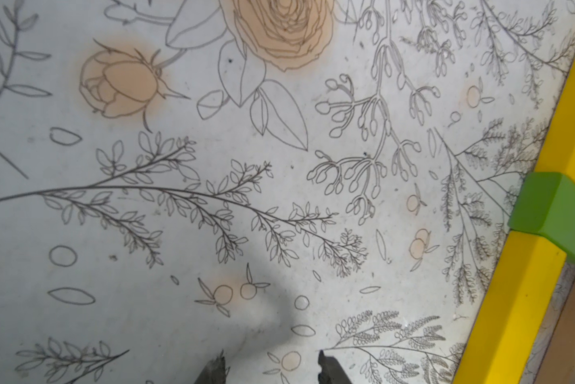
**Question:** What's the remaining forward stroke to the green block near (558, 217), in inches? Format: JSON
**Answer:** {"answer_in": 2.3}

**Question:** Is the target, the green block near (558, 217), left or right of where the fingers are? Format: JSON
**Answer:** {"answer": "right"}

